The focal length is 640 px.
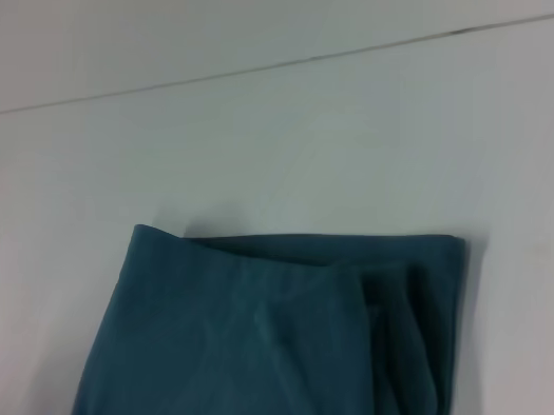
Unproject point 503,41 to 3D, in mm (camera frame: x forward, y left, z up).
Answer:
(399, -139, 102)

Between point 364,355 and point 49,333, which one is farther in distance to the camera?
point 49,333

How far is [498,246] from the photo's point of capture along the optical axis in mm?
346

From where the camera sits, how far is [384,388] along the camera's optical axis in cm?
33.6

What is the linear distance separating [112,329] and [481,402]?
27.5cm

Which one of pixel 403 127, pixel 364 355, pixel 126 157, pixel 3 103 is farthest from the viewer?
pixel 3 103

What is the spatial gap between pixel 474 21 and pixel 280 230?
185mm

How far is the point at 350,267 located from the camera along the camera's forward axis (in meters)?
0.382

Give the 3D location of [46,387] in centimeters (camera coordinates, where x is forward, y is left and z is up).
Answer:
(51.0, 18.3, -14.3)

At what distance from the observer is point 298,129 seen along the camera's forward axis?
46.8 centimetres

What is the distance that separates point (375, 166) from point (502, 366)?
0.488ft

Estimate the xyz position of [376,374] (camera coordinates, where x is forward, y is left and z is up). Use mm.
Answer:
(341, -52, -88)

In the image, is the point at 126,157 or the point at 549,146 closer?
the point at 549,146

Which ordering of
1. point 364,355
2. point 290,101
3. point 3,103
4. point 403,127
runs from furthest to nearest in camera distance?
point 3,103 > point 290,101 > point 403,127 > point 364,355

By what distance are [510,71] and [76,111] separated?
448 millimetres

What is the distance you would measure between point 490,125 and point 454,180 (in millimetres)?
39

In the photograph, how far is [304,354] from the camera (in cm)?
38.0

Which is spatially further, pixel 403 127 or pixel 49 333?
pixel 49 333

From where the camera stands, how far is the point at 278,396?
1.249 ft

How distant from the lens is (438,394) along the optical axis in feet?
1.074

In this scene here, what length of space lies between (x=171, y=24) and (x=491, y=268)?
1.366ft

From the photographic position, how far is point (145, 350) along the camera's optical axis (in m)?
0.456

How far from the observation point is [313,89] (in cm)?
47.7
